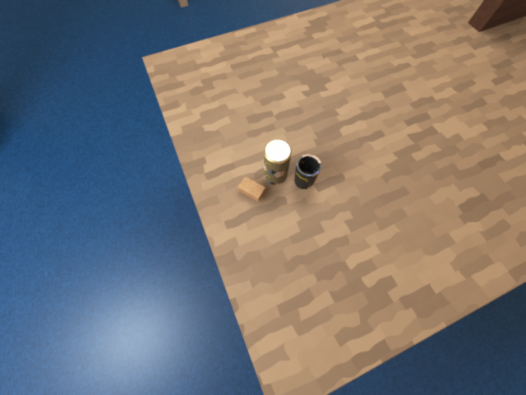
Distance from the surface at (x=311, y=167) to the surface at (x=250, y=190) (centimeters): 17
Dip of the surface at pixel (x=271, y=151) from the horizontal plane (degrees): 0
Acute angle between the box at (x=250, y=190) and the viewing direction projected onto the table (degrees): 59
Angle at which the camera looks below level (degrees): 66
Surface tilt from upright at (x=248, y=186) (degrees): 89
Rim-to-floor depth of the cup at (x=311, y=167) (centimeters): 8
